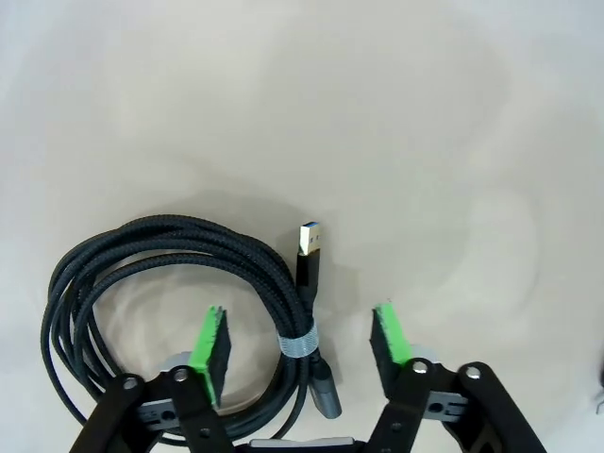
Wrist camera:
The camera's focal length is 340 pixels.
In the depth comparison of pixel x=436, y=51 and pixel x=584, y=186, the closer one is pixel x=436, y=51.
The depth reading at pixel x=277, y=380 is 15.8cm.
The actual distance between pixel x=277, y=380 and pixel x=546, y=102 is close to 20.9cm.
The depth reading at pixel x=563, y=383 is 20.2cm.
